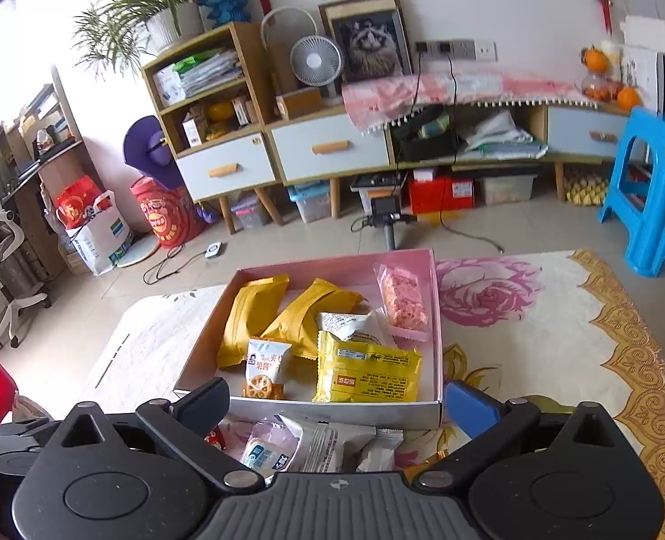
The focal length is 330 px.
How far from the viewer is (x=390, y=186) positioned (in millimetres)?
1114

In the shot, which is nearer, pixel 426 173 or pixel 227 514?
pixel 227 514

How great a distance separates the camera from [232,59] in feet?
2.96

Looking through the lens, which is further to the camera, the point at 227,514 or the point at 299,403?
the point at 299,403

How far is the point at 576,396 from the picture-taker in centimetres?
22.6

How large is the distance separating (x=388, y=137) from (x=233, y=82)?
0.55 m

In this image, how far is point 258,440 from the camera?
0.26m

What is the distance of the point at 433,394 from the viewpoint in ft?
0.89

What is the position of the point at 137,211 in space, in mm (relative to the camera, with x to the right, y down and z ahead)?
(-1071, -347, 1598)

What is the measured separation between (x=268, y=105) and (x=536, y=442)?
1197 millimetres

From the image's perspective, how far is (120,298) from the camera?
1.25 metres

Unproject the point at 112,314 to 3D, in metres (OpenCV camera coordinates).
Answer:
(-0.924, 0.164, 1.170)

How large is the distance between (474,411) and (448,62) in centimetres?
131.3

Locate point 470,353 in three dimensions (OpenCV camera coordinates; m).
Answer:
(0.136, 0.081, 0.302)

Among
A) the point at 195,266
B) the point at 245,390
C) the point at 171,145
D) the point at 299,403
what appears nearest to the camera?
the point at 299,403

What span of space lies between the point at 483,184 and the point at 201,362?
42.88 inches

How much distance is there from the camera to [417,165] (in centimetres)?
105.5

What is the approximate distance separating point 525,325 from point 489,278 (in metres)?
0.09

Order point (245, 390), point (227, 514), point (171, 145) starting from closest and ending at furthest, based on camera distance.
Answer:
point (227, 514), point (245, 390), point (171, 145)

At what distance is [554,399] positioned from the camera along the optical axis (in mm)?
233

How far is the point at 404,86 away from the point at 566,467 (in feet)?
3.66

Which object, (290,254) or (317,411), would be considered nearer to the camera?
(317,411)

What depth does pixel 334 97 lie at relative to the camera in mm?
1070
